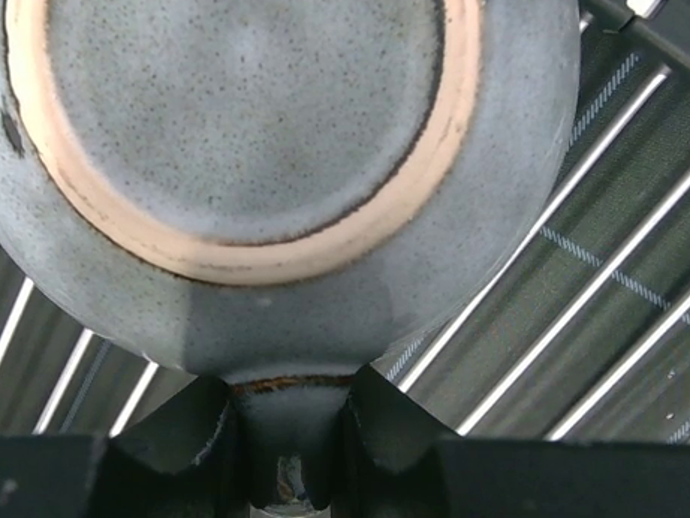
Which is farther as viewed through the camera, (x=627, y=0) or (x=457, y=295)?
(x=627, y=0)

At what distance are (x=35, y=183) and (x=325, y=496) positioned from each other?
0.07m

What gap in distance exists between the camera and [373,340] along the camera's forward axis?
0.308ft

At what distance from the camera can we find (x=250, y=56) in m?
0.08

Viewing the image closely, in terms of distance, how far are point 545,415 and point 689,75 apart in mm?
142

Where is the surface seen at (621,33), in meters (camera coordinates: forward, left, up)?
(0.131, -0.059, 0.048)

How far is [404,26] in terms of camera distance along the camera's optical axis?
79mm

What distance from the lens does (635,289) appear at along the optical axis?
8.35 inches

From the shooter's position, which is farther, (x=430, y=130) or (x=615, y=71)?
(x=615, y=71)

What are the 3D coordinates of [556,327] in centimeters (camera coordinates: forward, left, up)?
(21.8, -7.6, -2.5)

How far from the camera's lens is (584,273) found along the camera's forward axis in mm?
211

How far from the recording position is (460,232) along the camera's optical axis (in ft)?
0.29

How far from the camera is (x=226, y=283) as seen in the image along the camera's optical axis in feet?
0.28

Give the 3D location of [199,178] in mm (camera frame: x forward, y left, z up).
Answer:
(82, 20, 11)

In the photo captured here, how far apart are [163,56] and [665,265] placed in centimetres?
18.9

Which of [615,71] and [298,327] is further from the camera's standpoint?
[615,71]

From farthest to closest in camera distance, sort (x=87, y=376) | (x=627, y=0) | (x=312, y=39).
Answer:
(x=87, y=376) → (x=627, y=0) → (x=312, y=39)

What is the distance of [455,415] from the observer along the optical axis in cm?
9.1

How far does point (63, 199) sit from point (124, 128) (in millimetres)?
14

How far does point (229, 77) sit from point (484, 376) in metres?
0.18

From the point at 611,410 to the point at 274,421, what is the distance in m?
0.18

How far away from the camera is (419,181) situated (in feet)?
0.27

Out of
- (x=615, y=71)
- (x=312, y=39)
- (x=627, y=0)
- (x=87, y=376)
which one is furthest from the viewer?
(x=87, y=376)
